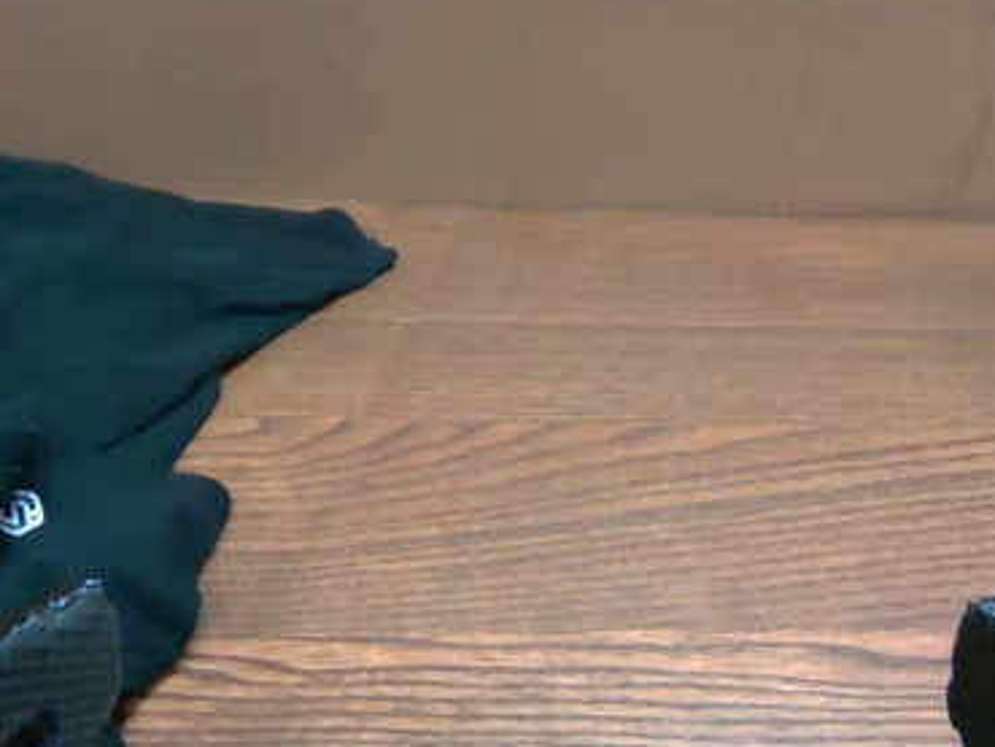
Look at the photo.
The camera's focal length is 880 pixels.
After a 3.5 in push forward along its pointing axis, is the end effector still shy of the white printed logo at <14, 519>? Yep
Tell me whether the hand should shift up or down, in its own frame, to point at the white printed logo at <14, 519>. Down
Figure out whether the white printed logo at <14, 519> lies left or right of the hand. Left
